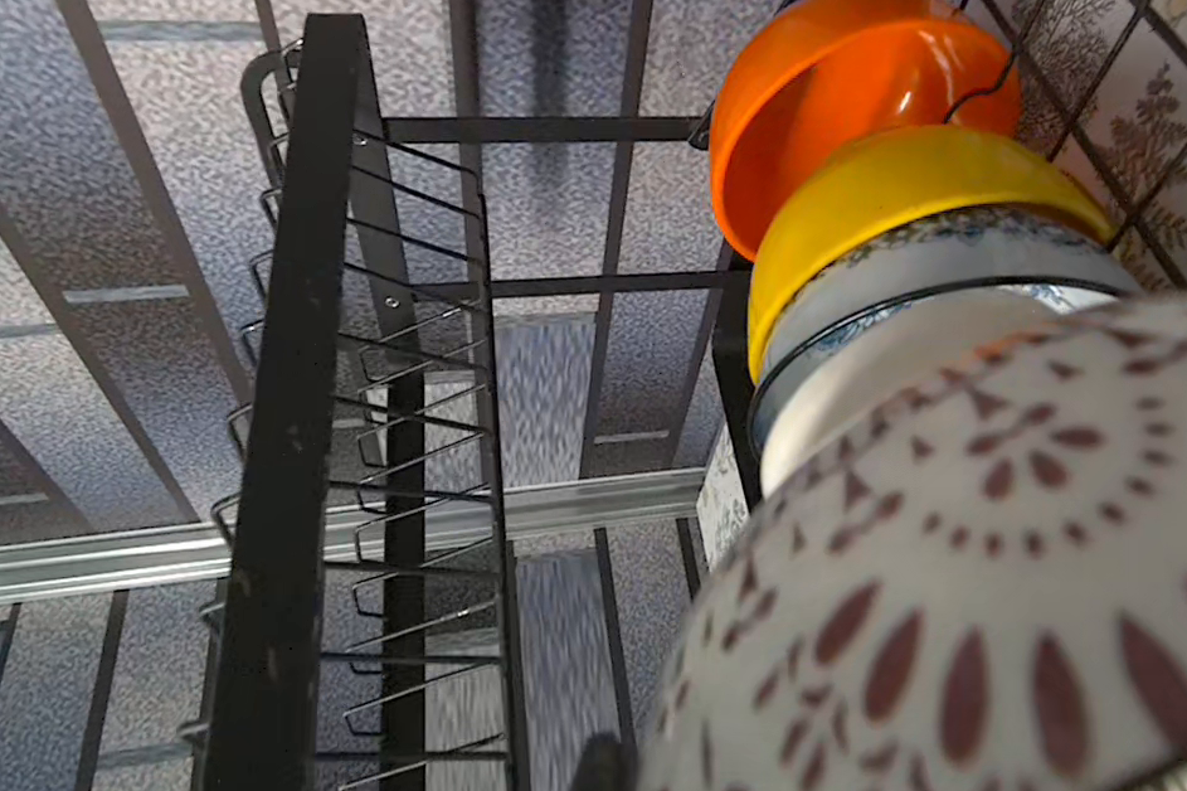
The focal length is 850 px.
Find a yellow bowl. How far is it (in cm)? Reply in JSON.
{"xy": [911, 171], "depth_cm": 22.8}
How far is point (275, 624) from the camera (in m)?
0.165
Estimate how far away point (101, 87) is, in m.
0.434
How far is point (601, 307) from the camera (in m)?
0.648
